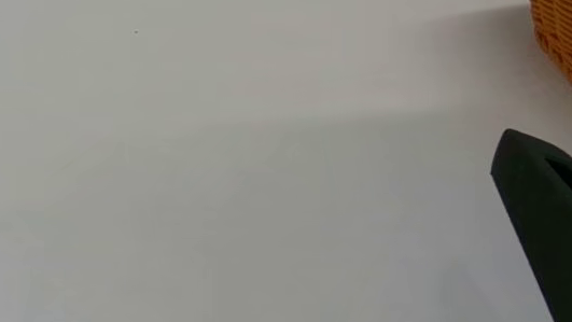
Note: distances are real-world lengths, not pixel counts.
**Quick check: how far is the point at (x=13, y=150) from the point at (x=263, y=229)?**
17.4 cm.

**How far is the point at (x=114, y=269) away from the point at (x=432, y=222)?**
17.1 cm.

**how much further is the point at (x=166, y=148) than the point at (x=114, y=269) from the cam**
6.9 cm.

